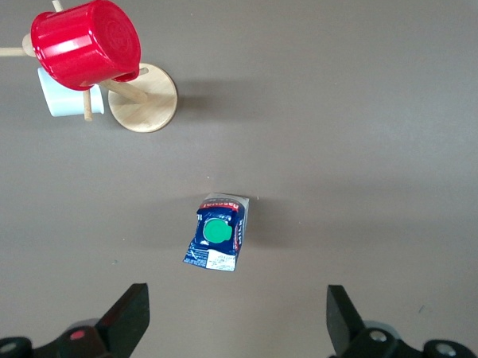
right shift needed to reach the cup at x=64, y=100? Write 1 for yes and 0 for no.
0
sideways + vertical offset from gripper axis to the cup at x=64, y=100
left 246 millimeters and up 155 millimeters
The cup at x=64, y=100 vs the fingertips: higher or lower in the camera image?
higher
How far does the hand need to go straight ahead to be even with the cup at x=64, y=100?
about 256 millimeters
